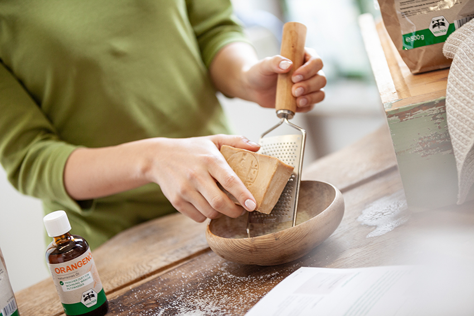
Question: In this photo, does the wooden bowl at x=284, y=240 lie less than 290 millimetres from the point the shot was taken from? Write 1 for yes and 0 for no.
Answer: 0

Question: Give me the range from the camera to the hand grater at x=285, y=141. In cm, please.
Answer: 71.3 centimetres.

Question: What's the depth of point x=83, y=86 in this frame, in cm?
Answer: 87.8 centimetres.

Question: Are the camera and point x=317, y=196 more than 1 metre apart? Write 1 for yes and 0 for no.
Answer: 0

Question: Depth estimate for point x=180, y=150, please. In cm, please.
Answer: 69.4 centimetres.

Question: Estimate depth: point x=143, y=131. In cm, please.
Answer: 93.1 centimetres.

